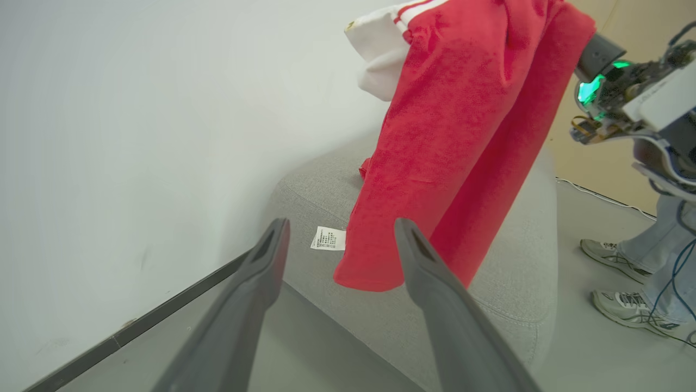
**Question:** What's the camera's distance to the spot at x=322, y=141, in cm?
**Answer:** 75.5 cm

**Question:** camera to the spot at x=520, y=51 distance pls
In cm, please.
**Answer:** 16.7 cm

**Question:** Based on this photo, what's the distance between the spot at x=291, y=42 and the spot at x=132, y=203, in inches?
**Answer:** 15.8 in

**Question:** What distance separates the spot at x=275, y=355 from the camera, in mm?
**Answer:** 553 mm

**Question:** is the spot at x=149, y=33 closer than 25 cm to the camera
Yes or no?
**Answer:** no

